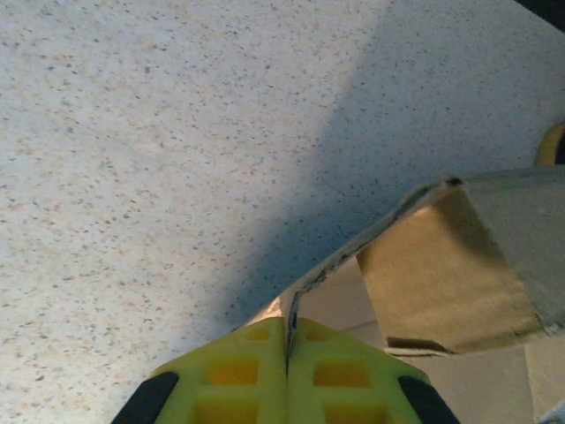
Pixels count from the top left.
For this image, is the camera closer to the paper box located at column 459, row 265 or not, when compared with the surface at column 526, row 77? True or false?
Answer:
True.
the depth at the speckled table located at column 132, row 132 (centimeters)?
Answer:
24.7 centimeters.
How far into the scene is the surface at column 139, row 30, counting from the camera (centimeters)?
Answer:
25.4 centimeters.
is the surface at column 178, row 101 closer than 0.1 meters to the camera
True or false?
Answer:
False.
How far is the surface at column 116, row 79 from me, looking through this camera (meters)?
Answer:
0.246 meters.
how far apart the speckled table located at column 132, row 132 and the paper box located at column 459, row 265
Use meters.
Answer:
0.228 meters.
